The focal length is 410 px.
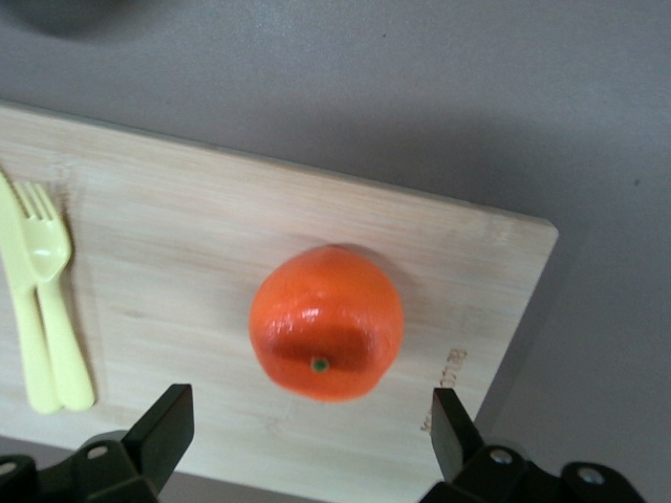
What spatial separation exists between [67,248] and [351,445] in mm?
216

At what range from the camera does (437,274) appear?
0.223 m

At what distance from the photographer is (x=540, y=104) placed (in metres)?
0.199

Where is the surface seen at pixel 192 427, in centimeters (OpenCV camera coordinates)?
(-5.6, 6.5, 15.3)

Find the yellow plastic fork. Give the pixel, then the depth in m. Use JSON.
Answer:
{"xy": [47, 294], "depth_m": 0.235}

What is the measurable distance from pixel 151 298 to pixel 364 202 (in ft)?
0.454

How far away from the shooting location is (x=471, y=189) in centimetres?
21.7

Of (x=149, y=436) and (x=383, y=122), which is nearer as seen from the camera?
(x=149, y=436)

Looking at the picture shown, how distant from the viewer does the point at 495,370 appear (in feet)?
0.806

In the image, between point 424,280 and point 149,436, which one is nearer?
point 149,436

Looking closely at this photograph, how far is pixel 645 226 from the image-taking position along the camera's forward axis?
22.0 cm

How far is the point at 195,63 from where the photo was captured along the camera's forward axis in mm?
200

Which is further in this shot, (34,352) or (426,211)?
(34,352)

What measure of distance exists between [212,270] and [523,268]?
17.2 centimetres

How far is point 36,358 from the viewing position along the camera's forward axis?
25.6 cm

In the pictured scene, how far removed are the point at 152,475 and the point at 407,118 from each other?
183 millimetres

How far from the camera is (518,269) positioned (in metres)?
0.219

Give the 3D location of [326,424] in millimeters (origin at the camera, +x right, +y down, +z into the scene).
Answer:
(-8, 113, 272)
